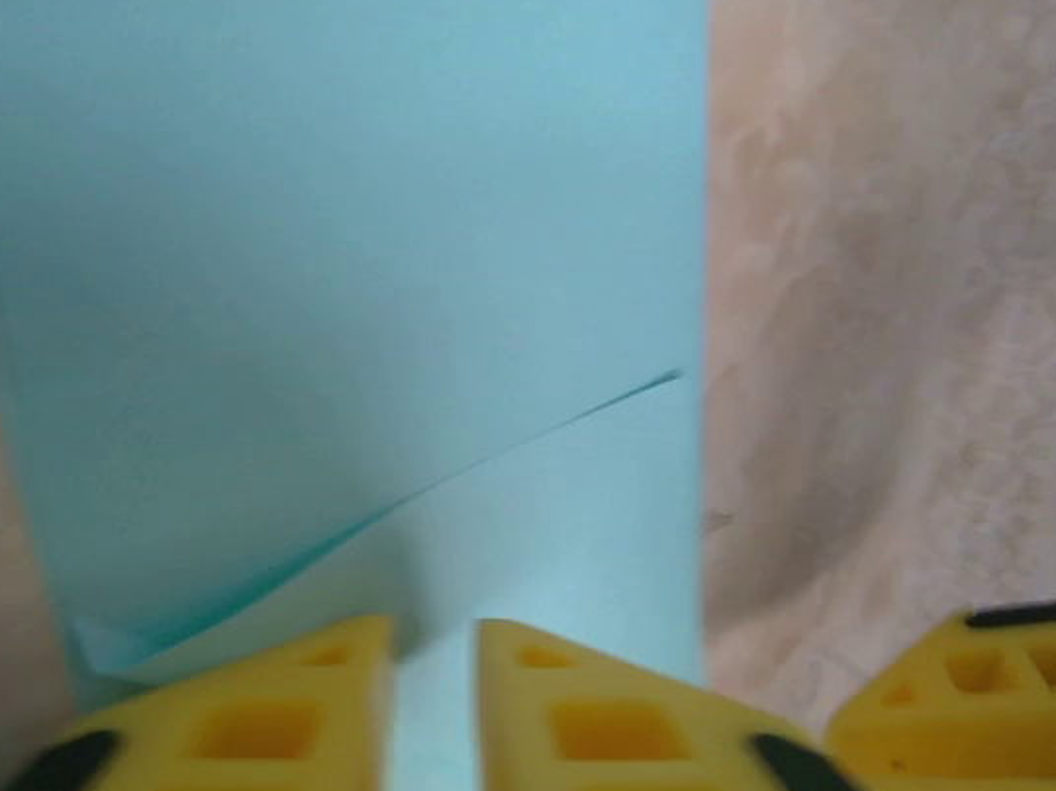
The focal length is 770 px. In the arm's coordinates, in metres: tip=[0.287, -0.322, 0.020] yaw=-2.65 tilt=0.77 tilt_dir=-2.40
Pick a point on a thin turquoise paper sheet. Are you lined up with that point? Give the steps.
Thin turquoise paper sheet: pixel (320, 181)
Spot straight below the gripper: (405, 634)
Gap right in the image ≈ -0.010 m
Gap up in the image ≈ 0.057 m
Image right, in the arm's axes = (cos(yaw), sin(yaw)) = (cos(-2.65), sin(-2.65)) = (-0.882, -0.472)
Image up, in the arm's axes = (-sin(yaw), cos(yaw)) = (0.472, -0.882)
Move = gap right * image right + gap up * image up = -0.010 * (-0.882, -0.472) + 0.057 * (0.472, -0.882) = (0.036, -0.046) m
New position = tip + move = (0.287, -0.322) + (0.036, -0.046) = (0.323, -0.368) m
Distance to move = sqrt(0.036^2 + (-0.046)^2) = 0.058 m
Lined up (within 0.02 m)? 0.058 >= 0.02, so no
